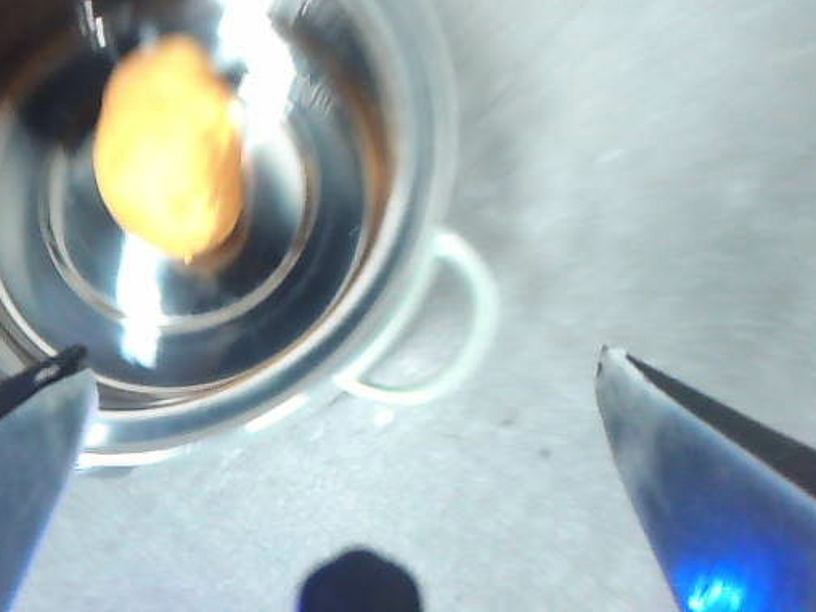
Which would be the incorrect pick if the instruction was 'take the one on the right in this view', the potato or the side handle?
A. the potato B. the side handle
A
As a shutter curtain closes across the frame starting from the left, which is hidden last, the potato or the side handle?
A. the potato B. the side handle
B
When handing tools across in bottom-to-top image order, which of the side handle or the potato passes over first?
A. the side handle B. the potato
A
